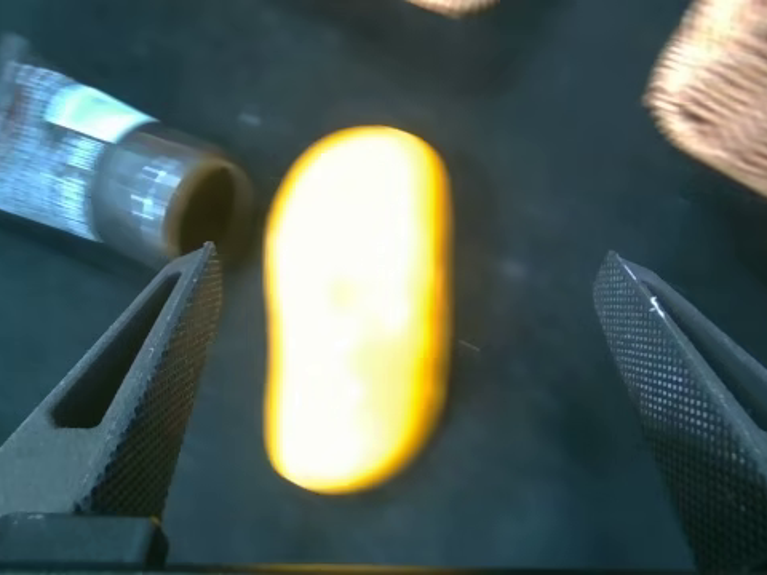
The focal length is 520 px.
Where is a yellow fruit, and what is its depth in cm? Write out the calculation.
Location: (360, 214)
Edges: (357, 128), (357, 489)
Apparent size = 489 - 128 = 361 px
True size ~ 11.6 cm
Depth = focal length * true size / apparent size = 520 * 11.6 / 361 = 16.7 cm
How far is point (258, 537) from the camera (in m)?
0.195
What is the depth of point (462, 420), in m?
0.192
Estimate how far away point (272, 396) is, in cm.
17.2
